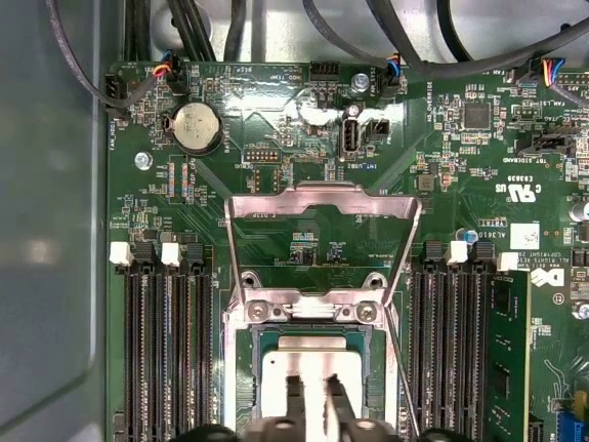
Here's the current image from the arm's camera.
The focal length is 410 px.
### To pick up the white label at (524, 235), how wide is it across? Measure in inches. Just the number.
0.5

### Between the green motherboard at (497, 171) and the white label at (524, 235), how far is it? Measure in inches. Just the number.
1.2

